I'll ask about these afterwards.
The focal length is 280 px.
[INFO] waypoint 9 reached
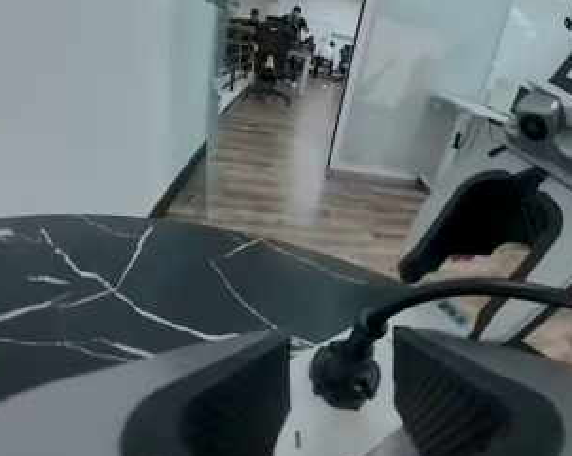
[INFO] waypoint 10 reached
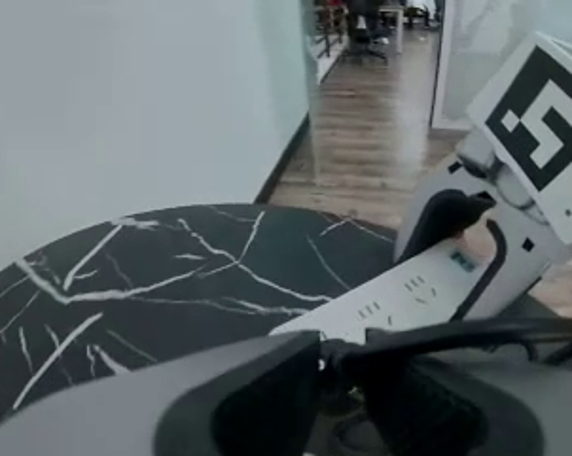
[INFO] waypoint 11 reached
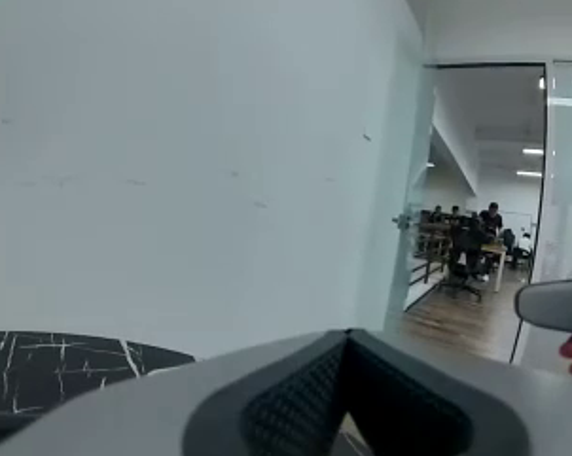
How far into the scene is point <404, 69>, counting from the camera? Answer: 1.53 meters
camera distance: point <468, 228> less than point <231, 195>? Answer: no
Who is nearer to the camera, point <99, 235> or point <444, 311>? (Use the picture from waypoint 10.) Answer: point <444, 311>
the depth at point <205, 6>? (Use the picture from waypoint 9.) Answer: 1.27 meters
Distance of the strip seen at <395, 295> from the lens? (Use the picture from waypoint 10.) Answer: 0.19 meters
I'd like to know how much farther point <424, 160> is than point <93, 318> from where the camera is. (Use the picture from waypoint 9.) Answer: 1.86 meters
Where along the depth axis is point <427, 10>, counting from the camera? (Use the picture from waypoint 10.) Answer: 2.98 meters
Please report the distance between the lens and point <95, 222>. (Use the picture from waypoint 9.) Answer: 0.24 meters
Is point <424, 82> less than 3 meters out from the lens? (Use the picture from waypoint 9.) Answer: yes
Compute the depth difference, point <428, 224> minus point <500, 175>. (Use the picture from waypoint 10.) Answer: 0.07 meters
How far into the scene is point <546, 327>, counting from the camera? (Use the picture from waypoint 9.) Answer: 1.01 meters
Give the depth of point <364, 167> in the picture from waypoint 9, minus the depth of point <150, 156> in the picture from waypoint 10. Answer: 1.42 meters
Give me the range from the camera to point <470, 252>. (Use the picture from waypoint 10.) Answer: 0.20 meters
